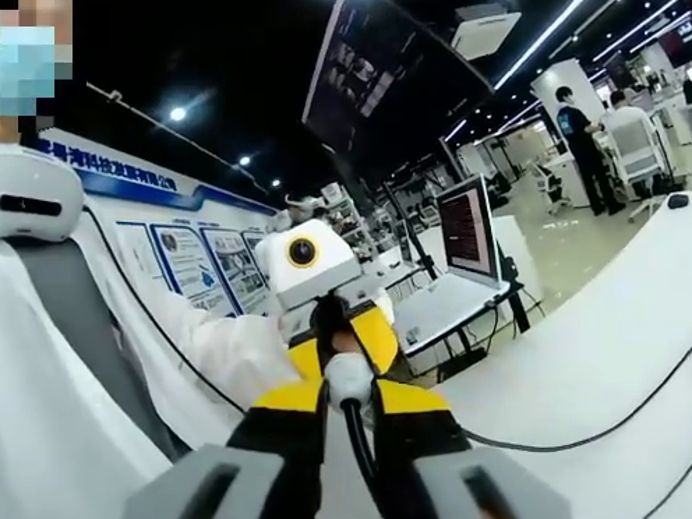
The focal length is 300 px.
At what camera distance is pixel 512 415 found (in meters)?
0.389

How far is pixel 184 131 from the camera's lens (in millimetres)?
2442

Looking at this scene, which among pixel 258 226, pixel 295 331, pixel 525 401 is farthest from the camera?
pixel 258 226

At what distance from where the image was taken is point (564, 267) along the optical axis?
7.006ft

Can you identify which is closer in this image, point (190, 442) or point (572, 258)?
point (190, 442)

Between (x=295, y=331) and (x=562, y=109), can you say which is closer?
(x=295, y=331)

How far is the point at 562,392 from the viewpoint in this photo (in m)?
0.356

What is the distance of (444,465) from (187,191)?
309.6 centimetres

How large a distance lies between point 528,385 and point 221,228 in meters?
3.071

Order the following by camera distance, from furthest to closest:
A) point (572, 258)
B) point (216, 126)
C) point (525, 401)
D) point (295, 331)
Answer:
point (216, 126) > point (572, 258) > point (525, 401) > point (295, 331)

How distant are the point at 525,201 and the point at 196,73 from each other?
17.385 feet

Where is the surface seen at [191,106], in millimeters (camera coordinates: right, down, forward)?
(-1452, -1410, 2205)

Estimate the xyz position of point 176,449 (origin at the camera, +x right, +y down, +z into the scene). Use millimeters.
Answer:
(-153, 172, 191)

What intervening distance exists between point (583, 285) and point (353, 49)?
223.1 cm

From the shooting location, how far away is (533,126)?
4.383m

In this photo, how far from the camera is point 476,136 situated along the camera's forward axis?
5058 millimetres

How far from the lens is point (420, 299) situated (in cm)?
80.5

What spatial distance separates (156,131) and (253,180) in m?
1.882

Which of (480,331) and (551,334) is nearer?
(551,334)

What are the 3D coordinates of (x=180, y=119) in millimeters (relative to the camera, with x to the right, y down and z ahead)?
(-1593, -1324, 2260)

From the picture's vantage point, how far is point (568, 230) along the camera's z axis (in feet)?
9.120

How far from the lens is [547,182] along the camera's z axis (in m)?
3.426

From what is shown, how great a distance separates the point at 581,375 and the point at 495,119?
587.6 cm
